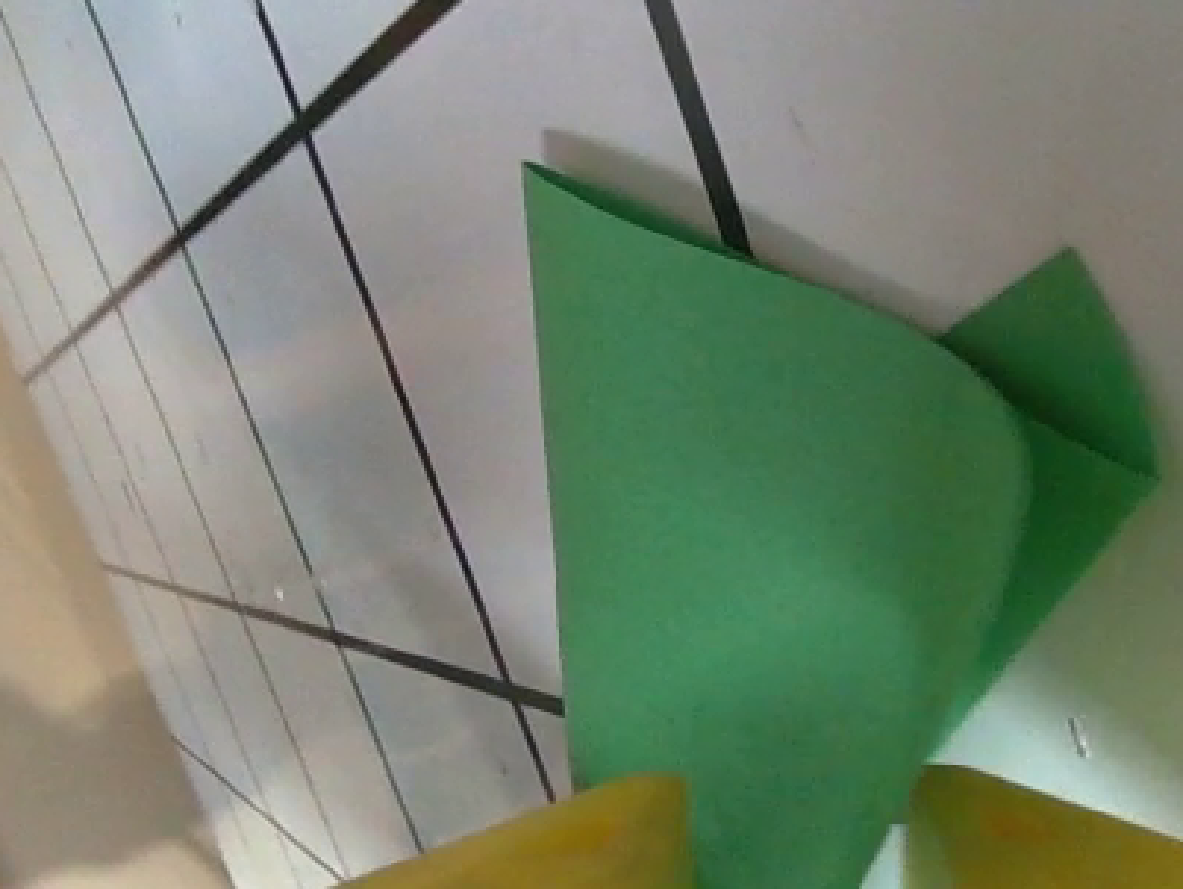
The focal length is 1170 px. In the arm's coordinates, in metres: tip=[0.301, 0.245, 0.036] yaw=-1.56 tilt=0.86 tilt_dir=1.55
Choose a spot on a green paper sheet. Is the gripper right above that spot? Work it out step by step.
Green paper sheet: at (822, 507)
Where the gripper would land: (941, 729)
Offset right in the image: about -0.016 m
Offset up in the image: about 0.016 m
Image right, in the arm's axes = (cos(yaw), sin(yaw)) = (cos(-1.56), sin(-1.56)) = (0.011, -1.000)
Image up, in the arm's axes = (-sin(yaw), cos(yaw)) = (1.000, 0.011)
Move = offset right * image right + offset up * image up = -0.016 * (0.011, -1.000) + 0.016 * (1.000, 0.011) = (0.016, 0.016) m
Target = tip + move = (0.301, 0.245) + (0.016, 0.016) = (0.317, 0.261) m
Distance to move = sqrt(0.016^2 + 0.016^2) = 0.023 m
Lined up (within 0.02 m)? 0.023 >= 0.02, so no
